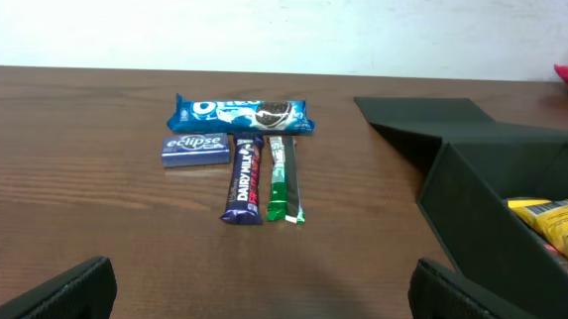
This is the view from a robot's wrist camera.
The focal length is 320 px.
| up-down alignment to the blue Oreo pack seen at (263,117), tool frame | down: 6 cm |
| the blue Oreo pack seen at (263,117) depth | 41 cm |
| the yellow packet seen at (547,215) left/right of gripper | right |
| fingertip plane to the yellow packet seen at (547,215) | 18 cm |
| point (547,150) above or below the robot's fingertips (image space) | above |
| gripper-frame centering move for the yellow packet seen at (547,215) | right: 27 cm, down: 11 cm |
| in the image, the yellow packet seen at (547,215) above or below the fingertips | above |
